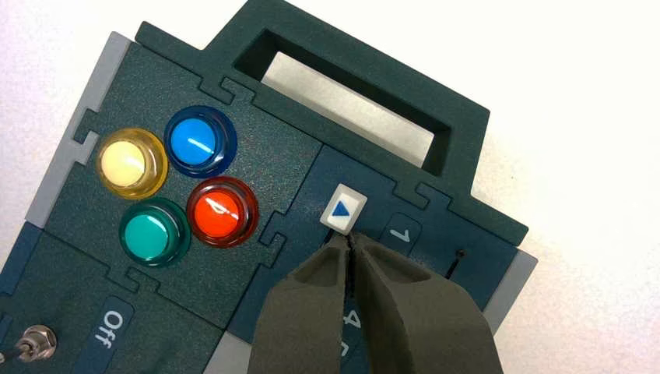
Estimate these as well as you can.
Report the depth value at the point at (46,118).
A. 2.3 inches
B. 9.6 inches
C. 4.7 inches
B. 9.6 inches
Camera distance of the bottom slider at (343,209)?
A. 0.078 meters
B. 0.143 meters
B. 0.143 meters
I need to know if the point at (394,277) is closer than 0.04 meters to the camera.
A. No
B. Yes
A. No
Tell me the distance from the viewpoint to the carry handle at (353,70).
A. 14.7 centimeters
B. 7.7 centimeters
A. 14.7 centimeters
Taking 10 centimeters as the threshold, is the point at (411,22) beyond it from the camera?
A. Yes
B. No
A. Yes
